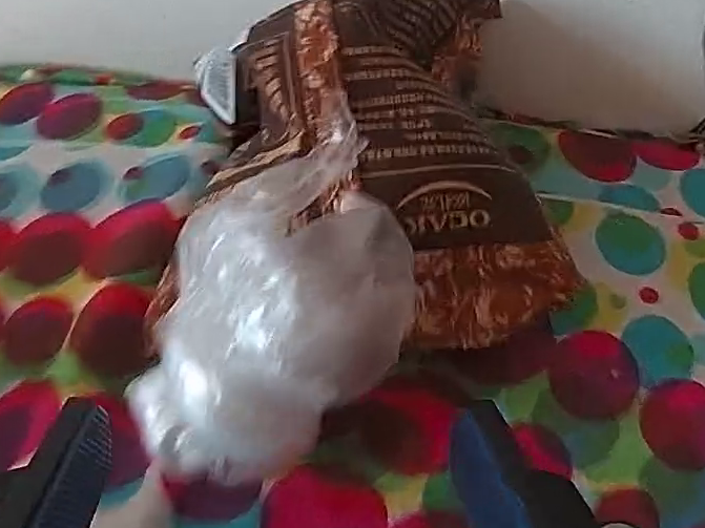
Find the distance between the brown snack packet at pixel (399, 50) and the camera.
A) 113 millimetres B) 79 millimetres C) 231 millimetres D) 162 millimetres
D) 162 millimetres
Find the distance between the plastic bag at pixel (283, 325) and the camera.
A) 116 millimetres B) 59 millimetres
A) 116 millimetres
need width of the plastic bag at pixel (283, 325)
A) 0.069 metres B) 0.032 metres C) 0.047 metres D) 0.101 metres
C) 0.047 metres
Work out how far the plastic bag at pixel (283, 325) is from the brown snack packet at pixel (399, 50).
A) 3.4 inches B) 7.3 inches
A) 3.4 inches
